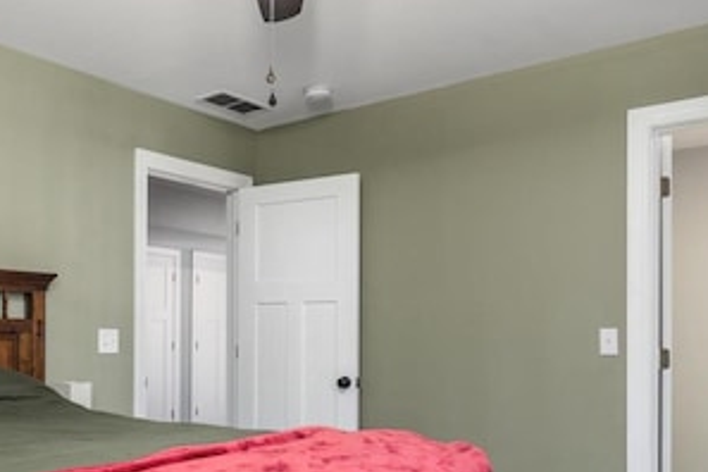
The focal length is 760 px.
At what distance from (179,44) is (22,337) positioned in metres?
1.48

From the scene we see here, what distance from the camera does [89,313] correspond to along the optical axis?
3564 mm

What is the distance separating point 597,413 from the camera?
3594 millimetres

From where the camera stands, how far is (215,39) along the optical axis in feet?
11.0

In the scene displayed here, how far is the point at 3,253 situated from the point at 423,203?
2.15 meters

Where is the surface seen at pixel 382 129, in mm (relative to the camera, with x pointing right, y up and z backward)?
(123, 560, -4325)

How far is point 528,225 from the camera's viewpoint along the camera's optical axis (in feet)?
12.7

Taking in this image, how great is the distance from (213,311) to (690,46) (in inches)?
232

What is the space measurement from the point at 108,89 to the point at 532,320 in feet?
7.82

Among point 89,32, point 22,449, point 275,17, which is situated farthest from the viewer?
point 89,32

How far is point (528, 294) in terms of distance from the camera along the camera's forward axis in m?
3.83

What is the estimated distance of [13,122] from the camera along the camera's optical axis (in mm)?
3320

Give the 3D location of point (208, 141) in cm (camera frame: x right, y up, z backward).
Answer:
(-86, 54, -441)

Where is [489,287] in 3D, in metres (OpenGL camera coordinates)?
(0.64, -0.27, -3.92)

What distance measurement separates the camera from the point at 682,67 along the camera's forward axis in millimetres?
3621

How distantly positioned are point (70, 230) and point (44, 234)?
0.51 ft

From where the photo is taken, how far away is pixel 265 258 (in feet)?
14.6

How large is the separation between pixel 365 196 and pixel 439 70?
783mm

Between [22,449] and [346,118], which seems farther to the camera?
[346,118]

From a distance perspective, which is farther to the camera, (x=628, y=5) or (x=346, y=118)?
(x=346, y=118)

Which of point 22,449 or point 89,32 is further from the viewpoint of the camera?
point 89,32

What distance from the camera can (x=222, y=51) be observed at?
3.50 m

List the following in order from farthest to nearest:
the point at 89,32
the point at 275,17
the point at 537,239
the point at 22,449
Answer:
the point at 537,239 → the point at 89,32 → the point at 275,17 → the point at 22,449
